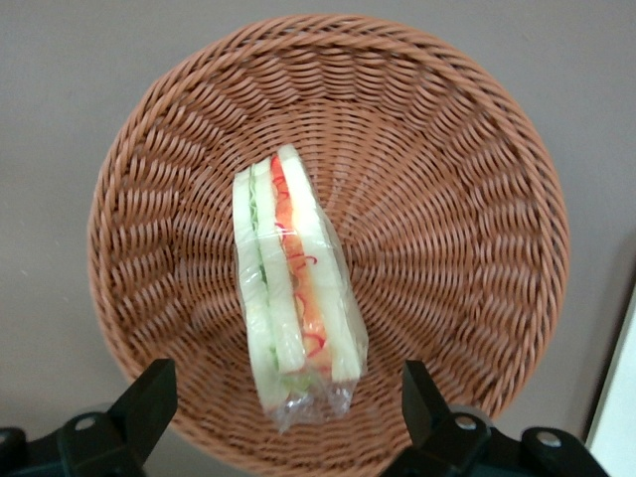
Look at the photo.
### Please tell me the depth of the basket @ column 447, row 199 as seen from the camera. Use centimeters. Return JSON.
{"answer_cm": 26.6}

### Which is closest to the camera between pixel column 199, row 242 and the sandwich @ column 293, row 278? Return JSON.
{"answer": "sandwich @ column 293, row 278"}

### Compare the depth of pixel column 73, row 351 and pixel column 439, row 431. Which is farther? Return JSON.
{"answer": "pixel column 73, row 351"}

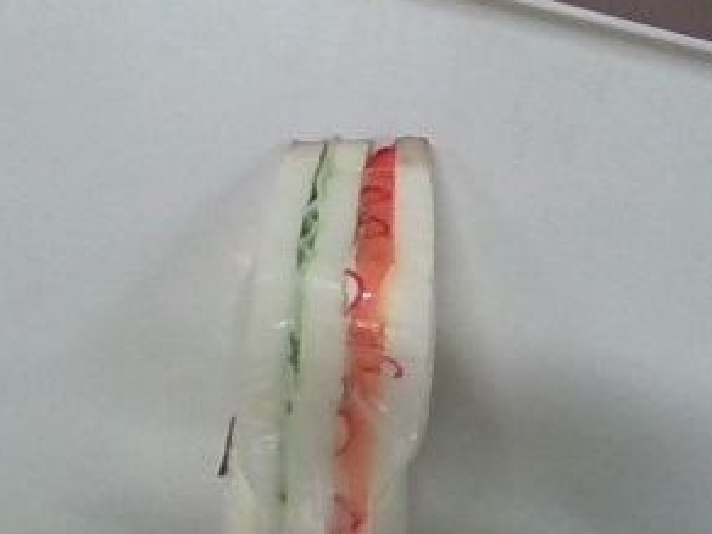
### Please tell me the depth of pixel column 396, row 484 as seen from the camera. Use centimeters. Return JSON.
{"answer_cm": 25.1}

### Which is closest to the camera between pixel column 93, row 232 and the sandwich @ column 332, row 388? Return JSON.
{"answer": "sandwich @ column 332, row 388"}

### Compare the depth of pixel column 130, row 274 and pixel column 384, row 352. Which is farther? Return JSON.
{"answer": "pixel column 130, row 274"}

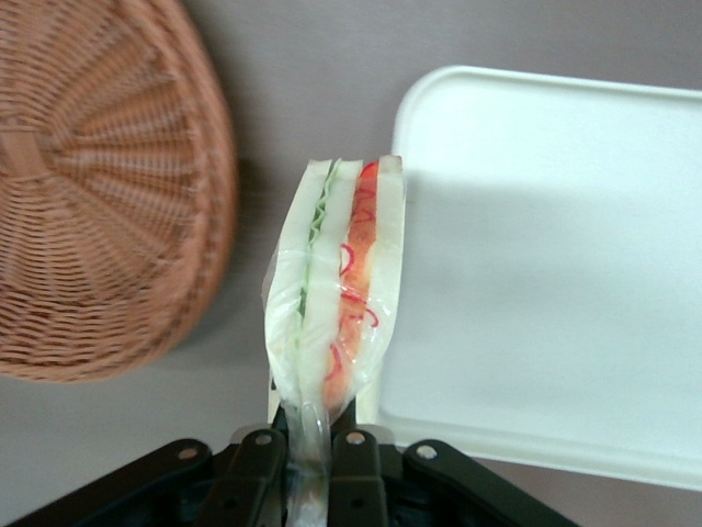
### Please tell me the depth of pixel column 41, row 243 as seen from the camera. Use centimeters. Return JSON.
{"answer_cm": 29.5}

### Which is closest to the camera between the reddish-brown wicker basket @ column 99, row 187 and the sandwich @ column 333, row 290? Return JSON.
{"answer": "sandwich"}

